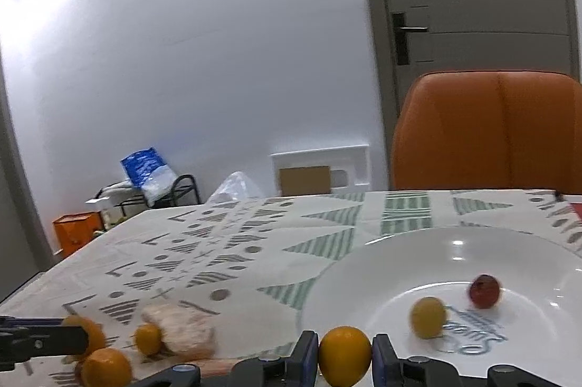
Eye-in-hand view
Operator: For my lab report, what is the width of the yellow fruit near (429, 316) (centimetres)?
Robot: The width across the yellow fruit near (429, 316) works out to 2.4 cm.
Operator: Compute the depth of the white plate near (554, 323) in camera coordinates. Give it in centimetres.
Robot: In camera coordinates, the white plate near (554, 323) has a depth of 23.6 cm.
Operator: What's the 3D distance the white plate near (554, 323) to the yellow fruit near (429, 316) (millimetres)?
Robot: The direct distance between the white plate near (554, 323) and the yellow fruit near (429, 316) works out to 88 mm.
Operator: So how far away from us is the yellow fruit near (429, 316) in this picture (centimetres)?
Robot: Measured from the camera, the yellow fruit near (429, 316) is 24.7 cm away.
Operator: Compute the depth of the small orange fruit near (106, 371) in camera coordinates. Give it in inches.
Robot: The distance between the lens and the small orange fruit near (106, 371) is 8.7 in.
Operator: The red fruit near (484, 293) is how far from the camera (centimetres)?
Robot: Relative to the camera, the red fruit near (484, 293) sits at a depth of 26.4 cm.
